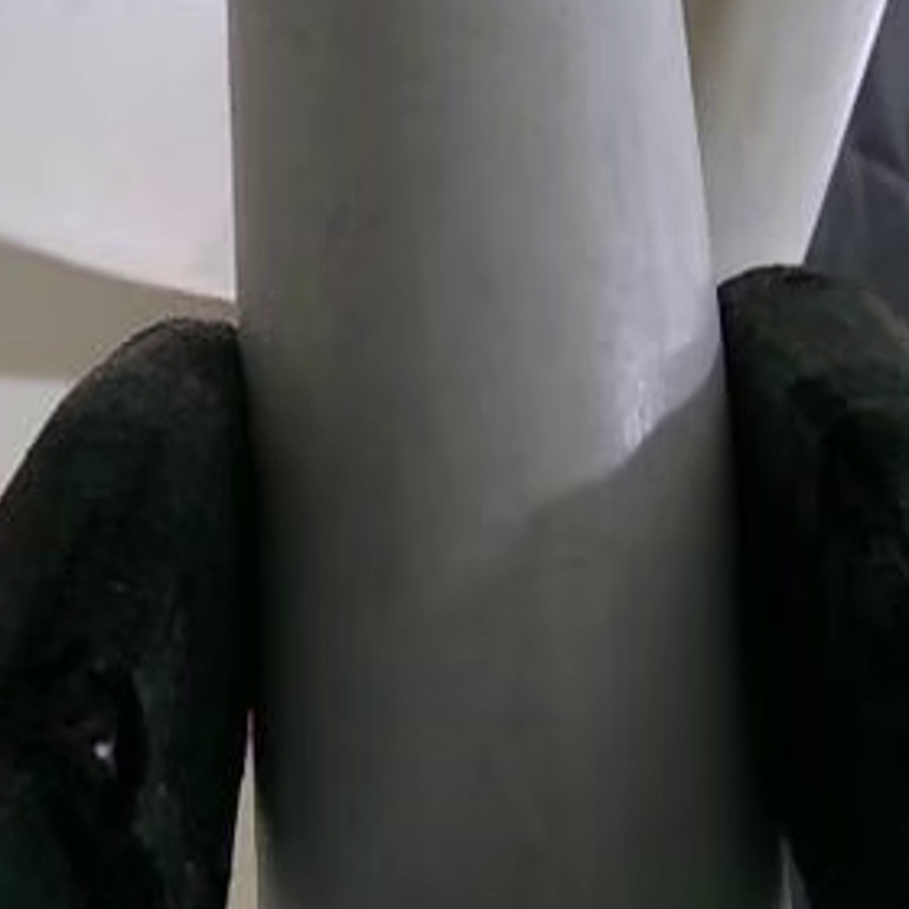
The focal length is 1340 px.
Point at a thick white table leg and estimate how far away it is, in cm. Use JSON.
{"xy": [519, 861], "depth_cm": 7.1}
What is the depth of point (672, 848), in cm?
7.2
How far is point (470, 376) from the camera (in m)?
0.079
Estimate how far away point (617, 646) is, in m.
0.074
